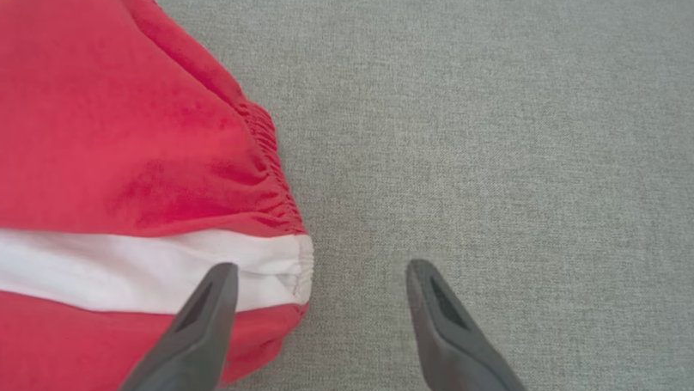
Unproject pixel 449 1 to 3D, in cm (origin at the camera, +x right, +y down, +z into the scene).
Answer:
(5.6, -10.5, 24.9)

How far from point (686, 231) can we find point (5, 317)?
0.880 ft

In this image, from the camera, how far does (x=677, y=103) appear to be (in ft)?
0.741

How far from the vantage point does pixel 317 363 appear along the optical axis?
0.510 feet

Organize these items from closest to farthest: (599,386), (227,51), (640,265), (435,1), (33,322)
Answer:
(33,322), (599,386), (640,265), (227,51), (435,1)

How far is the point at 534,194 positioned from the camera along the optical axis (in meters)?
0.193

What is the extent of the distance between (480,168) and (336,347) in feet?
0.342

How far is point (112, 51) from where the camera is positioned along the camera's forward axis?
0.134 m

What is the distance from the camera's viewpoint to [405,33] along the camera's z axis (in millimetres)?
234

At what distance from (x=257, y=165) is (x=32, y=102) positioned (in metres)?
0.070

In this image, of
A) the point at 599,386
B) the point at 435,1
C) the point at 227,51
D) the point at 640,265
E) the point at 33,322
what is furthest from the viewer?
the point at 435,1

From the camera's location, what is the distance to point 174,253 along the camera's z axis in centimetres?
13.3

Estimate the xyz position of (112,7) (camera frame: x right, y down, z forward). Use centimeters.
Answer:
(-7.2, -5.8, 13.6)

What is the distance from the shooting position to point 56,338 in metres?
0.116

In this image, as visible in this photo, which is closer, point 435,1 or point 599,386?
point 599,386

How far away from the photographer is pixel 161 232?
13.4cm

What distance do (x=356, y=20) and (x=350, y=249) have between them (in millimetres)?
129

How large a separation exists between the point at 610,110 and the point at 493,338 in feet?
0.442

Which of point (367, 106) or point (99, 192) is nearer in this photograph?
point (99, 192)

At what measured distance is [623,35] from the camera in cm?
24.6

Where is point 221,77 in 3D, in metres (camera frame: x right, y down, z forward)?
(-0.044, -0.041, 0.155)

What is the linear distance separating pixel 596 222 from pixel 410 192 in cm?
8.4

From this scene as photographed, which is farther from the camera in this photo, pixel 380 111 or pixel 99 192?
pixel 380 111
